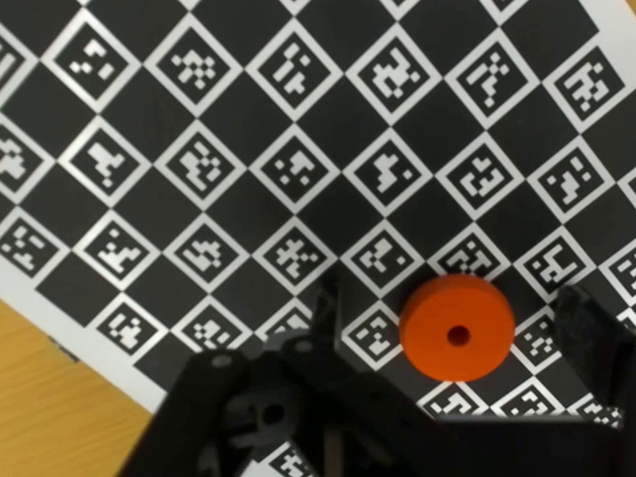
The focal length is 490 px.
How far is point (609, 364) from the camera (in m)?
0.12
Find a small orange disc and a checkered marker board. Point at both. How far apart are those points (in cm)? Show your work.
Small orange disc: at (448, 320), depth ≈ 15.1 cm
Checkered marker board: at (293, 165), depth ≈ 14.6 cm
Offset across the image ≈ 6.7 cm
Depth offset = 15.1 − 14.6 = 0.5 cm
Distance = √(offset across the image² + depth offset²) = √(6.7² + 0.5²) = 6.7 cm
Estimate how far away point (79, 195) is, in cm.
14.8
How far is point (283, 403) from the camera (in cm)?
11.4
